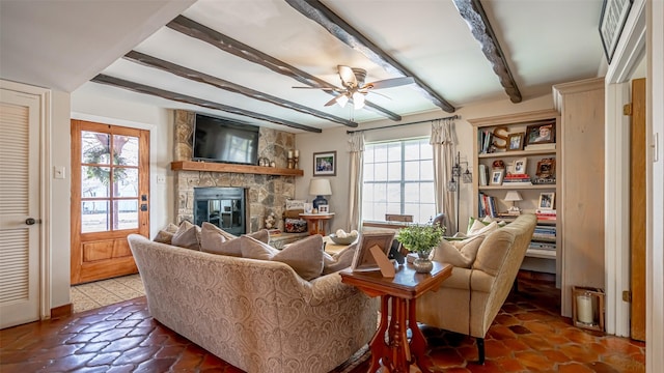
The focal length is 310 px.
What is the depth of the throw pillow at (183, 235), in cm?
238.1
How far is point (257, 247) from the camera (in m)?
1.944
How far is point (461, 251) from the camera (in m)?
2.176
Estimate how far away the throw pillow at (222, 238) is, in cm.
217.0
